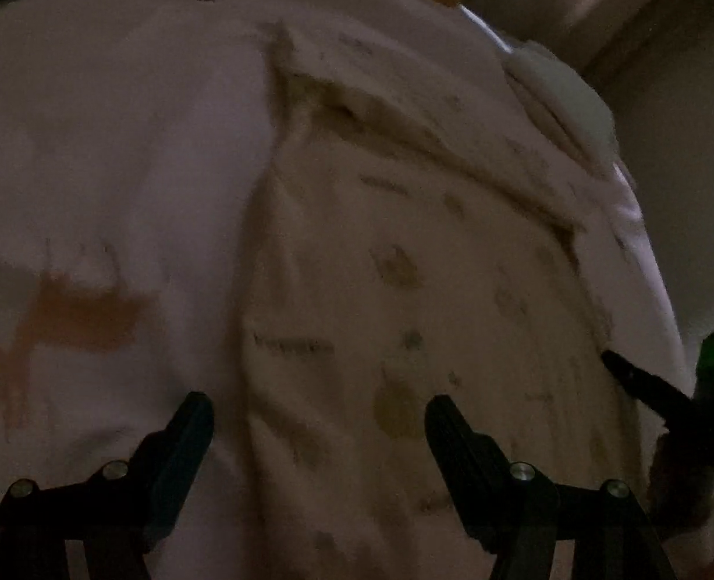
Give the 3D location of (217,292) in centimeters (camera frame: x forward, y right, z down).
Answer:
(14.4, -5.8, 0.1)

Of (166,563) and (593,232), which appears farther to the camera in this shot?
(593,232)

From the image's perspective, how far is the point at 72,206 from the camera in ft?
0.40

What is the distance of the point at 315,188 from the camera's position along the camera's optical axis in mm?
205

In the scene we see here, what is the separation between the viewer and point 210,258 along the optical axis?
0.490 ft

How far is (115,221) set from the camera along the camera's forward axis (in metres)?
0.13

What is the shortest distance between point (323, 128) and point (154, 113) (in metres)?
0.12

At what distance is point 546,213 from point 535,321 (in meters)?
0.18

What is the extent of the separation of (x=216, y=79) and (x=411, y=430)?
0.840ft

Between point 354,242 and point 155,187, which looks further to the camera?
point 354,242

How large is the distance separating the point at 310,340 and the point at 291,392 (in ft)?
0.09

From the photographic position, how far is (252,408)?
12.9 cm

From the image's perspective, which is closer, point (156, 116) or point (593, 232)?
point (156, 116)

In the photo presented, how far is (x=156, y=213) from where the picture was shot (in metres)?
0.14

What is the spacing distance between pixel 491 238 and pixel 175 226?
24.0 centimetres

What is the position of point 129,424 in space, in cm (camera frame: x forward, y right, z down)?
(10.1, -7.9, 4.7)

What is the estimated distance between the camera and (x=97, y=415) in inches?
3.78

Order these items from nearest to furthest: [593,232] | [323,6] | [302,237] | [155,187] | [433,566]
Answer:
[433,566] < [155,187] < [302,237] < [323,6] < [593,232]

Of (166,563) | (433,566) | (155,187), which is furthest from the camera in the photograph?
(155,187)

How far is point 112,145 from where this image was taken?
0.481 feet

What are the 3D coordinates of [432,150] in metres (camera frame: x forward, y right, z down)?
(0.304, 0.070, -0.125)

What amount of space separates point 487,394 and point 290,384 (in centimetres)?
12.1

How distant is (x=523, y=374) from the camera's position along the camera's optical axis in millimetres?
224
